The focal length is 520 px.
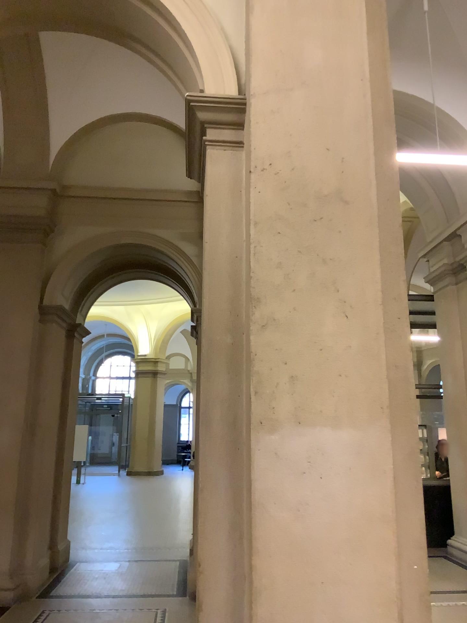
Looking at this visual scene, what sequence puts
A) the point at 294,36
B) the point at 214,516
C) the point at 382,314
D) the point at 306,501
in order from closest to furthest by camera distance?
the point at 306,501, the point at 214,516, the point at 382,314, the point at 294,36

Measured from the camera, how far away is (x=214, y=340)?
216cm

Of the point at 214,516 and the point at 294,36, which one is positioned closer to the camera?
the point at 214,516

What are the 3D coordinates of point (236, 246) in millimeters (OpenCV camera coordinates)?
(15, -261, 2291)

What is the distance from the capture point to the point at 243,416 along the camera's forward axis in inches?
83.1

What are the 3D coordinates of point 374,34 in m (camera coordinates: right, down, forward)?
(0.67, -1.27, 2.43)

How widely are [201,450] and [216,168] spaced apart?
4.07 ft

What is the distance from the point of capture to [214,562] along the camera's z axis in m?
1.96

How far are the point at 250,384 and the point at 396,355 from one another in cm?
62

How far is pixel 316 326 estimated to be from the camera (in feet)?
6.66

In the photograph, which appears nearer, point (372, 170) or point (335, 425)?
point (335, 425)

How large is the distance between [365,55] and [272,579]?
222 centimetres

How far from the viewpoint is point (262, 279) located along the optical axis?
206cm

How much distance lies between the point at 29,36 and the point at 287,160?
6.53ft

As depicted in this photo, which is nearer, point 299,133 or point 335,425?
point 335,425

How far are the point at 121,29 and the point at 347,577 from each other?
2992 mm

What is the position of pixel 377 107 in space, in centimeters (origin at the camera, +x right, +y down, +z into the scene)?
(65, -89, 234)

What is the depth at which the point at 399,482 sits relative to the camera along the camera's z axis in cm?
198

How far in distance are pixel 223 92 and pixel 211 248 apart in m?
0.77

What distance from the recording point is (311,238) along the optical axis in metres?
2.11

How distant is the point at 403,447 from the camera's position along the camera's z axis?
78.6 inches

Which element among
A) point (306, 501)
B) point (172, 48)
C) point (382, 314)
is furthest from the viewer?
point (172, 48)

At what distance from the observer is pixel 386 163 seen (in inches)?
95.9
